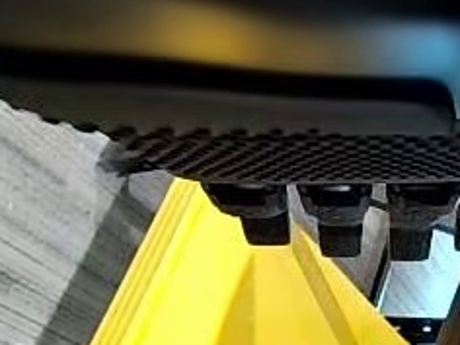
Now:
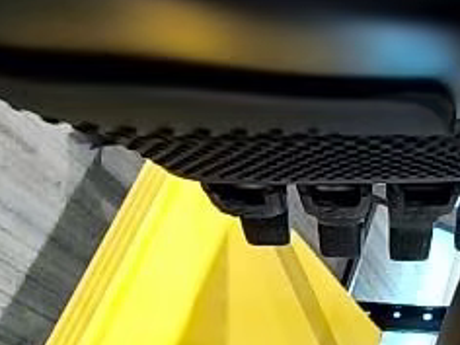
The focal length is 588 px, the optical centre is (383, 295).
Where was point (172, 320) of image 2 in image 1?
[200, 344]
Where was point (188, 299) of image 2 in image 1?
[215, 321]
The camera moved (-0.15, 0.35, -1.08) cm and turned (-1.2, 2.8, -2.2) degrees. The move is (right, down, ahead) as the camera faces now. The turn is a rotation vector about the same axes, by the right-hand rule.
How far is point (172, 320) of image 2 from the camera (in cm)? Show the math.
Same point in image 1: (200, 344)
Lens distortion: small
Corrected for the turn = (200, 344) rotated by (1.2, -2.8, 2.2) degrees = (167, 325)
Disparity in x = 167 − 172 = -5 px, too small to triangulate
Depth ≈ 63.3 cm
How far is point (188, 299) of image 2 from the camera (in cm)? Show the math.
Same point in image 1: (215, 321)
Lens distortion: small
Corrected for the turn = (215, 321) rotated by (1.2, -2.8, 2.2) degrees = (183, 302)
Disparity in x = 183 − 188 = -5 px, too small to triangulate
Depth ≈ 64.8 cm
